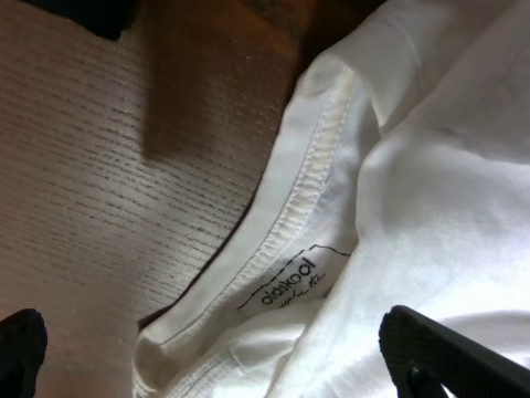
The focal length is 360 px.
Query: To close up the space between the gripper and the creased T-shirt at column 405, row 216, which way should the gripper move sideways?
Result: Right.
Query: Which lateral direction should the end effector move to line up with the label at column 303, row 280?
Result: Right.
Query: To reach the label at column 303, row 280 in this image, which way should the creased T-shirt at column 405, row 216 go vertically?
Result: Down.
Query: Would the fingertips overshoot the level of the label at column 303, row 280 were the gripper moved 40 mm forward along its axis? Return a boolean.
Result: False
